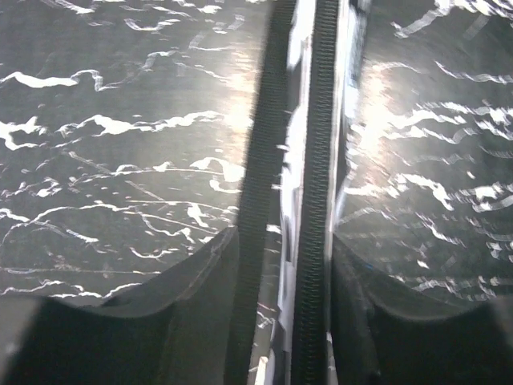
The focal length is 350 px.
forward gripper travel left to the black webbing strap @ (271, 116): 15 cm
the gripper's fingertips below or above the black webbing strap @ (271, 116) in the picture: below
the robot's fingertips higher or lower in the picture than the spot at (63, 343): higher
